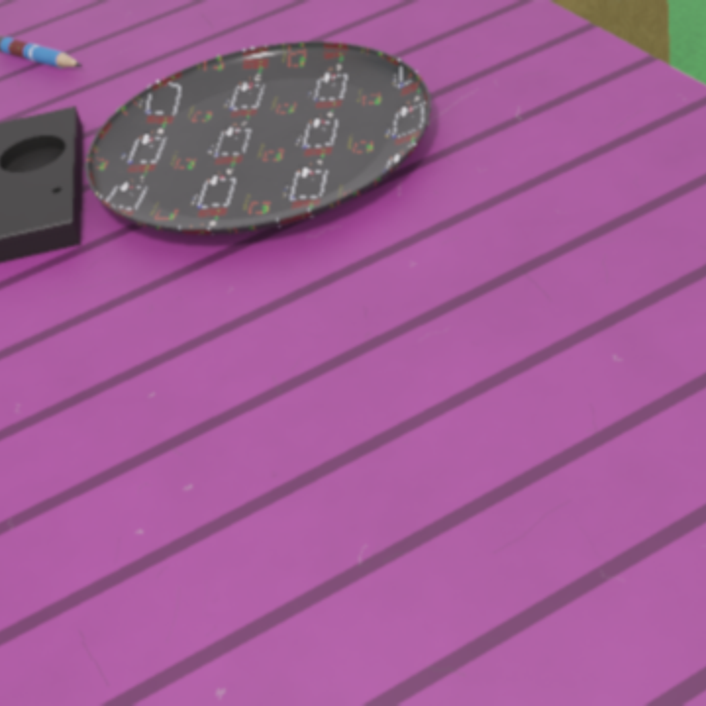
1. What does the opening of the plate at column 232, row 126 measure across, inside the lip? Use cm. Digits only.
20
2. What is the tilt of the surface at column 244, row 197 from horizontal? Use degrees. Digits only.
0
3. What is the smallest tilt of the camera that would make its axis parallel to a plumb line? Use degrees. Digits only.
51
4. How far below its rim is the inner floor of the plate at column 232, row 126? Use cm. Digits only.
1
